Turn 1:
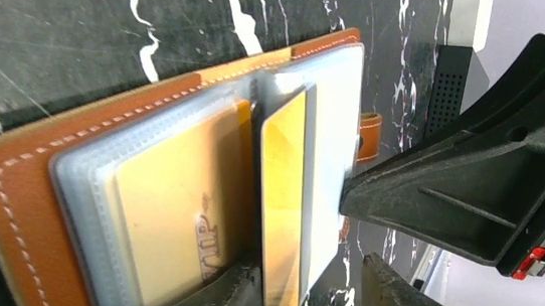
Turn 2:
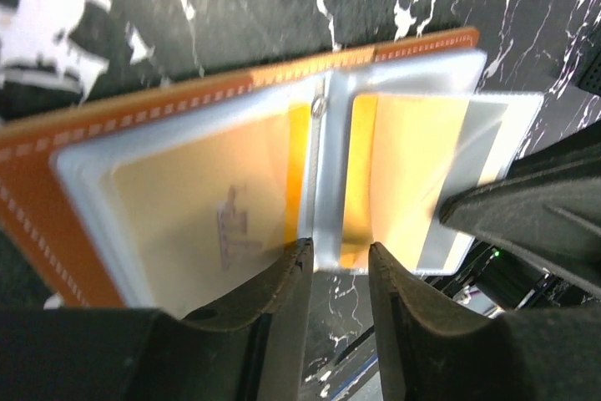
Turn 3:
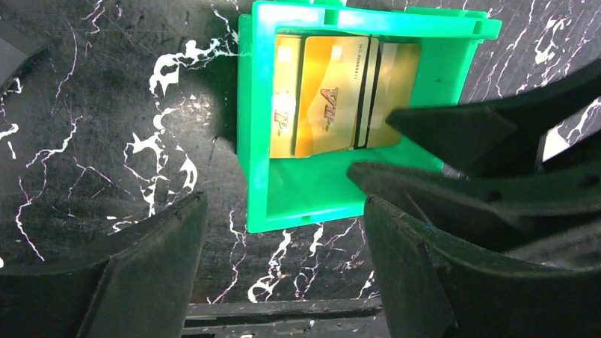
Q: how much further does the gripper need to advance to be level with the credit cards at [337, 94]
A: about 4.0 inches
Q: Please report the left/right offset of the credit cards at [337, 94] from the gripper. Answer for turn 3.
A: right 1.4 inches
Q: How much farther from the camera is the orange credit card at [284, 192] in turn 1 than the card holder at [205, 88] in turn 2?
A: 1.8 inches
